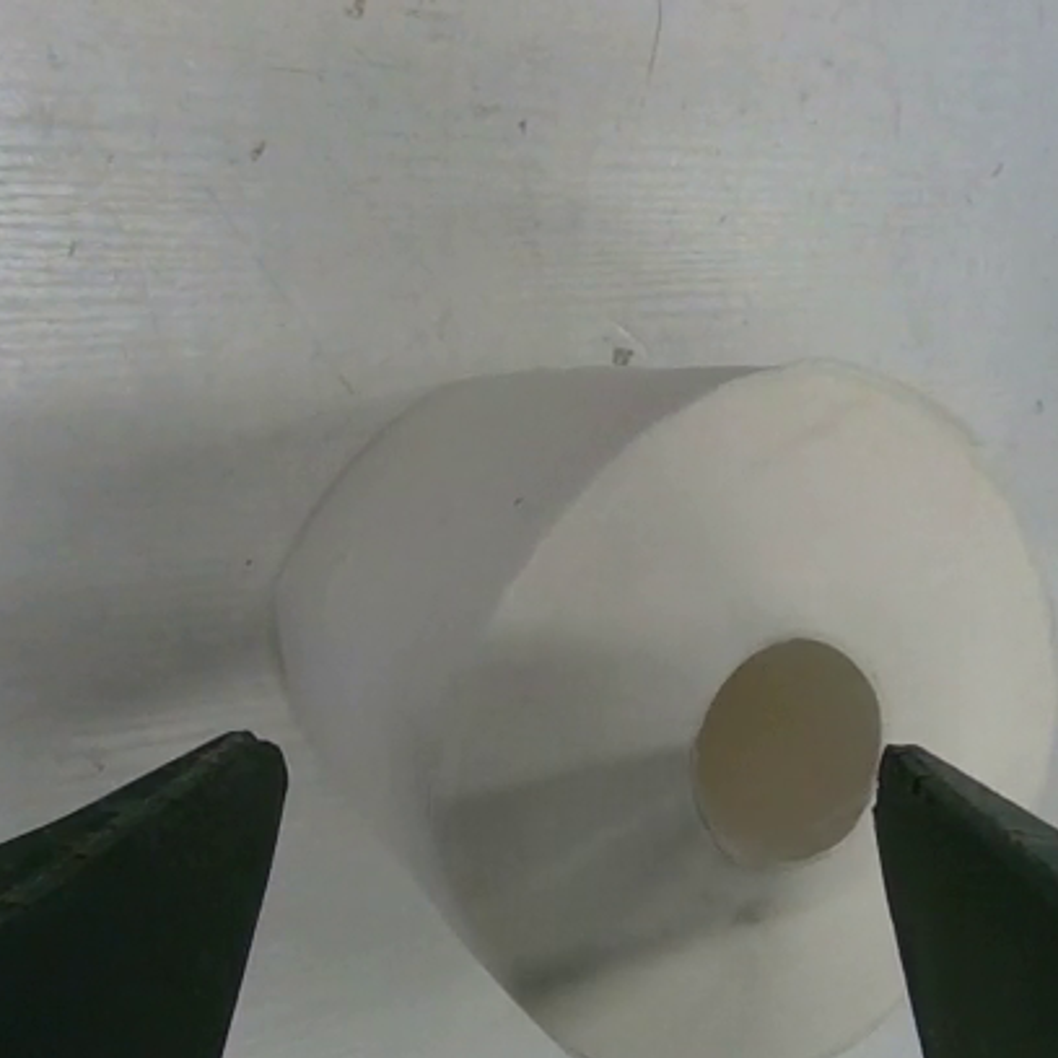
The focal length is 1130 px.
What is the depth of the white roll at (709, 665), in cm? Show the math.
True size ≈ 10.2 cm
Endpoints: (429, 888), (974, 456)
Size in the image = sqrt((974 - 429)^2 + (888 - 456)^2) = 695 px
Depth = focal length * true size / size in the image = 1130 * 10.2 / 695 = 16.6 cm
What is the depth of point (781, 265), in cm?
26.5
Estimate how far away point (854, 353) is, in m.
0.280
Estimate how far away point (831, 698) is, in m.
0.172
